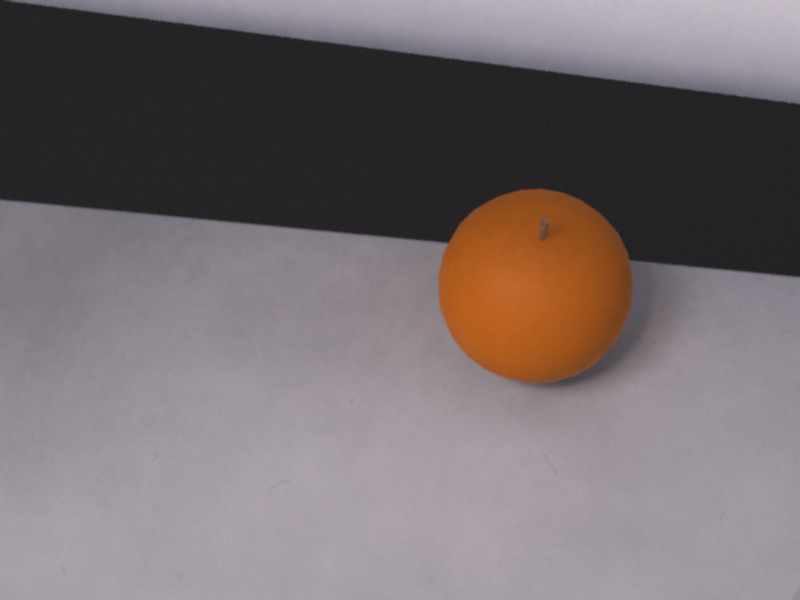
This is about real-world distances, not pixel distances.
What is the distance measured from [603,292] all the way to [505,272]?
3.3cm

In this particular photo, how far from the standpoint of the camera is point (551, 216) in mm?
589

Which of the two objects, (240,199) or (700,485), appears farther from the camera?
(240,199)

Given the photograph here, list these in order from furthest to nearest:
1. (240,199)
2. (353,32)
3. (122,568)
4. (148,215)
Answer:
(240,199)
(148,215)
(122,568)
(353,32)

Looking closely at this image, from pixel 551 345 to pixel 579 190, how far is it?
3.472 feet

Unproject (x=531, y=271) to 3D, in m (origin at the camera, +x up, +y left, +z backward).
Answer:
(0.009, -0.042, -0.579)

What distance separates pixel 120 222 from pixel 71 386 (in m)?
0.068

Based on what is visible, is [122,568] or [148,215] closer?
[122,568]

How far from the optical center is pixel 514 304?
1.901 ft

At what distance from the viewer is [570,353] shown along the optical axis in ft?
1.929

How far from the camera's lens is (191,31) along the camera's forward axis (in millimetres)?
1716

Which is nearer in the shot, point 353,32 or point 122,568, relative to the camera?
point 353,32

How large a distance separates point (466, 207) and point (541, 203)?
1027mm

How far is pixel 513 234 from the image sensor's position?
585mm

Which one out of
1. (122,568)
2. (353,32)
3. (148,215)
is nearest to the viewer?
(353,32)

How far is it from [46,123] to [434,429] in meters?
1.115

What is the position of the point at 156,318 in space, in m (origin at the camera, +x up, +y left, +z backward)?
(-0.006, 0.085, -0.636)

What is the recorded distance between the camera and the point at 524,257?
581 mm

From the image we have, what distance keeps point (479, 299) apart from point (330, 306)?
0.244ft

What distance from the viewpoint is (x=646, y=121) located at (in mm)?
1670

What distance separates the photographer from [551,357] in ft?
1.927

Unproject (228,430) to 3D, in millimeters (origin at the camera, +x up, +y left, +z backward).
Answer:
(-44, 58, -614)

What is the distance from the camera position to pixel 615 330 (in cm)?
59.5
